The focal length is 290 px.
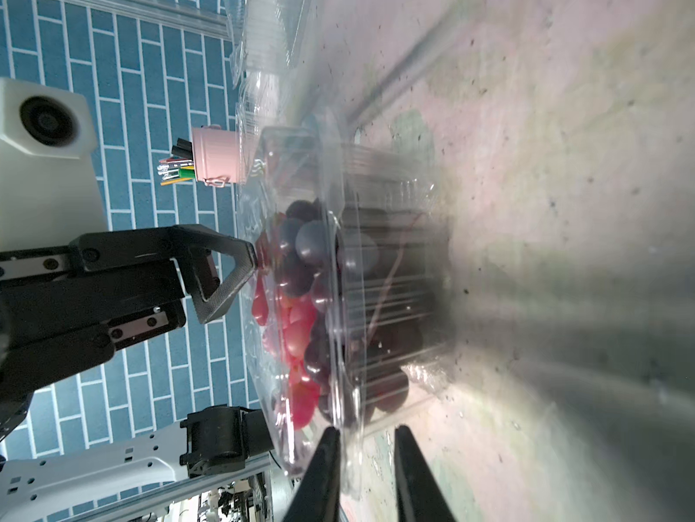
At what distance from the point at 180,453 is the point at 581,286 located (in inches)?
19.84

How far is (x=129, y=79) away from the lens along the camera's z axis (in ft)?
2.154

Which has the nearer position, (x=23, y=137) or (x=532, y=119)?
(x=532, y=119)

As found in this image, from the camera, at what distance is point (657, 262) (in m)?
0.065

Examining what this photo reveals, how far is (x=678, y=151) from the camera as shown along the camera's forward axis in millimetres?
61

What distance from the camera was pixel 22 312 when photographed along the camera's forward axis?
0.141 meters

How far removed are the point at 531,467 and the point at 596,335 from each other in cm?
5.0

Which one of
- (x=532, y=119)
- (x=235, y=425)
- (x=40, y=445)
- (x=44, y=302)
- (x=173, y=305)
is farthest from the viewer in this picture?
(x=40, y=445)

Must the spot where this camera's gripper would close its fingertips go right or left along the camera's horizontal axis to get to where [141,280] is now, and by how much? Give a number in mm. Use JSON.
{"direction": "left", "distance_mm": 132}

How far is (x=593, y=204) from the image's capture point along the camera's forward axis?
76 mm

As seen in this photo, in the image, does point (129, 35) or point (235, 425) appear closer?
point (235, 425)

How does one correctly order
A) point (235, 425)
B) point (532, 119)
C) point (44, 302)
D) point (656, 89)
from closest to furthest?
point (656, 89)
point (532, 119)
point (44, 302)
point (235, 425)

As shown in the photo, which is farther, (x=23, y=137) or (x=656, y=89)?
(x=23, y=137)

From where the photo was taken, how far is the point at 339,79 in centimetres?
22.0

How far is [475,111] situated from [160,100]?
2.580 feet

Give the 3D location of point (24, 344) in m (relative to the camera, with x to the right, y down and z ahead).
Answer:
(-0.149, 0.036, 0.141)

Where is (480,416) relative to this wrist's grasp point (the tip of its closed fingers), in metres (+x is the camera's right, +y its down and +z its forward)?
(0.049, 0.005, 0.021)

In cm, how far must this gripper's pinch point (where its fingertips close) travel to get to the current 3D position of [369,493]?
16.2

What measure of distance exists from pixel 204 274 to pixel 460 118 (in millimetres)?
170

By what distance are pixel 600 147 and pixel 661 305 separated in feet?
0.127

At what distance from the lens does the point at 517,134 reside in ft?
0.310

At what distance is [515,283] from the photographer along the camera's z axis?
0.098 m

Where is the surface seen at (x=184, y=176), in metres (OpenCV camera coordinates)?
(-0.302, -0.145, 0.561)

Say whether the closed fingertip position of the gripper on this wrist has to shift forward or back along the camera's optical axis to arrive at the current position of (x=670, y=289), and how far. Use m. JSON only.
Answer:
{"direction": "back", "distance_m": 0.031}

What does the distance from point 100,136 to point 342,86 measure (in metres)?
0.676

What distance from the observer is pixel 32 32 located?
59.8cm

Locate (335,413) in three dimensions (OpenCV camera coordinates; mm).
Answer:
(-5, 59, 120)
